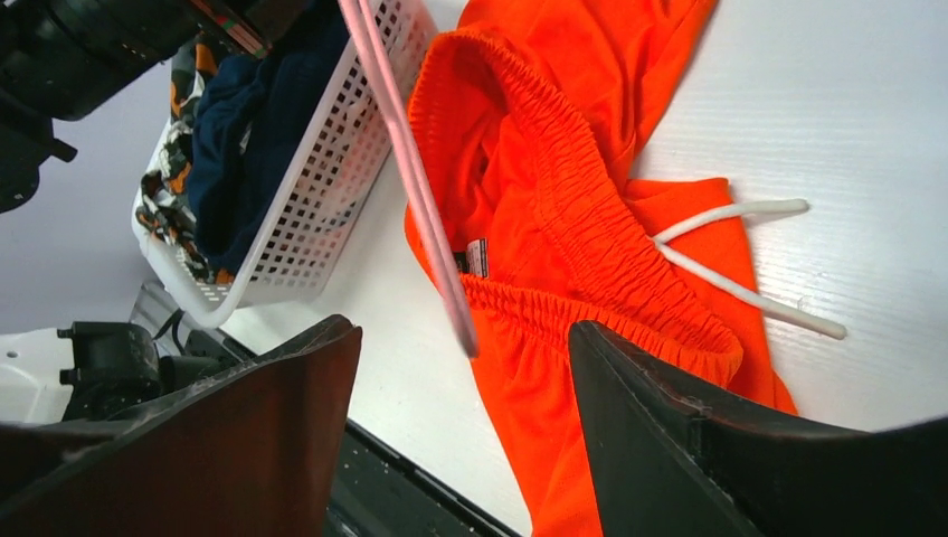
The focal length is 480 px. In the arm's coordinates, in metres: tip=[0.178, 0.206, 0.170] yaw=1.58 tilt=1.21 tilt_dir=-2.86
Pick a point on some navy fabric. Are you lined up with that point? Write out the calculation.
Navy fabric: at (262, 94)
Going straight down, the gripper lands at: (634, 355)
Offset right in the picture ~ -0.241 m
Offset up in the picture ~ 0.204 m
Picture right, in the arm's axes = (cos(yaw), sin(yaw)) = (cos(1.58), sin(1.58)) = (-0.009, 1.000)
Picture up, in the arm's axes = (-sin(yaw), cos(yaw)) = (-1.000, -0.009)
Move = offset right * picture right + offset up * picture up = -0.241 * (-0.009, 1.000) + 0.204 * (-1.000, -0.009) = (-0.202, -0.243) m
Target = tip + move = (0.178, 0.206) + (-0.202, -0.243) = (-0.024, -0.037) m
Length of the move = sqrt((-0.202)**2 + (-0.243)**2) = 0.316 m
Lined up (within 0.02 m)? 0.316 >= 0.02, so no
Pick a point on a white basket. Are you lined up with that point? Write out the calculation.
White basket: at (330, 176)
Going straight down, the gripper lands at: (634, 355)
Offset right in the picture ~ -0.211 m
Offset up in the picture ~ 0.145 m
Picture right, in the arm's axes = (cos(yaw), sin(yaw)) = (cos(1.58), sin(1.58)) = (-0.009, 1.000)
Picture up, in the arm's axes = (-sin(yaw), cos(yaw)) = (-1.000, -0.009)
Move = offset right * picture right + offset up * picture up = -0.211 * (-0.009, 1.000) + 0.145 * (-1.000, -0.009) = (-0.143, -0.212) m
Target = tip + move = (0.178, 0.206) + (-0.143, -0.212) = (0.035, -0.006) m
Length of the move = sqrt((-0.143)**2 + (-0.212)**2) = 0.256 m
Lined up (within 0.02 m)? 0.256 >= 0.02, so no
